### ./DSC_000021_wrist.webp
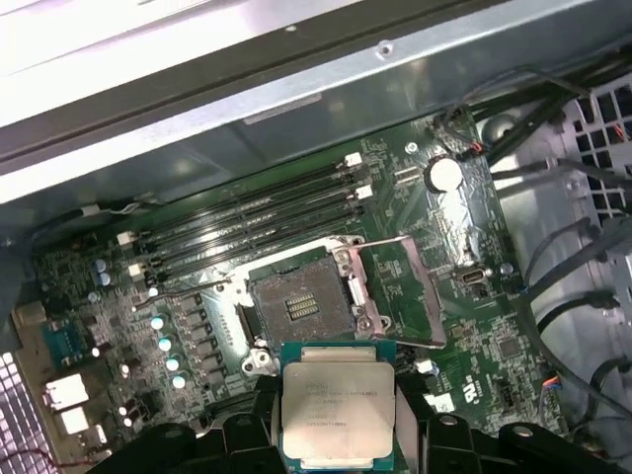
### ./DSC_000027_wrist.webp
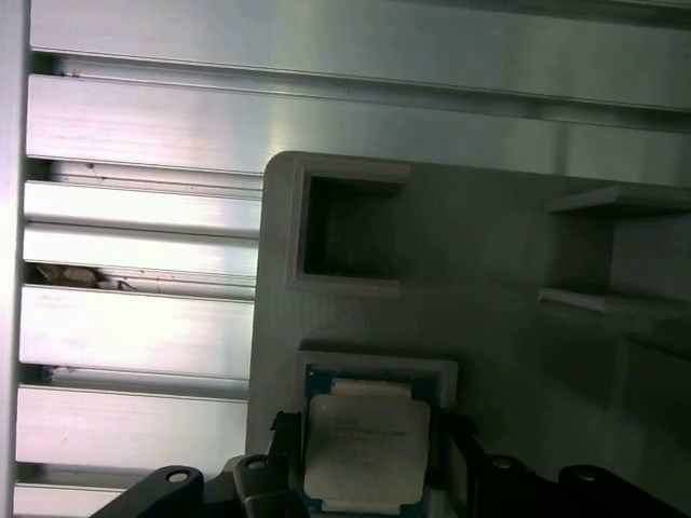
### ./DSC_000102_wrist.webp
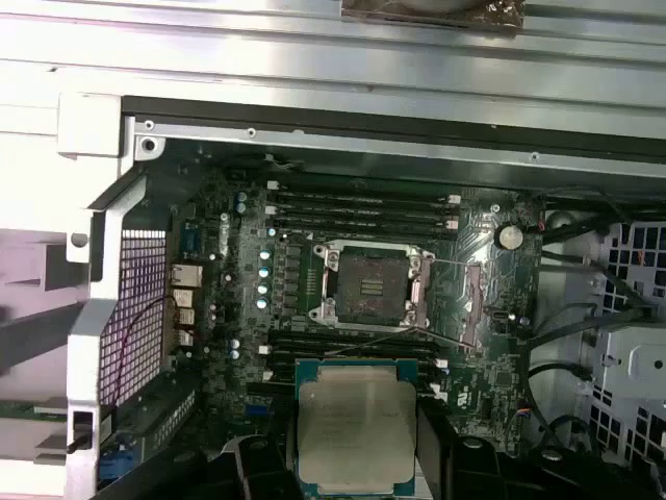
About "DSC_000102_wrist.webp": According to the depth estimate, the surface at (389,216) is 35.1 cm from the camera.
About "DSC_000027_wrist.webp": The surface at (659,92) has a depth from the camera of 16.6 cm.
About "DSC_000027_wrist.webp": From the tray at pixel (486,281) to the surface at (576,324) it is 4.0 cm.
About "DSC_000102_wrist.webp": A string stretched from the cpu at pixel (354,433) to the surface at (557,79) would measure 18.5 cm.
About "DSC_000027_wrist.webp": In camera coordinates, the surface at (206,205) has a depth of 16.4 cm.
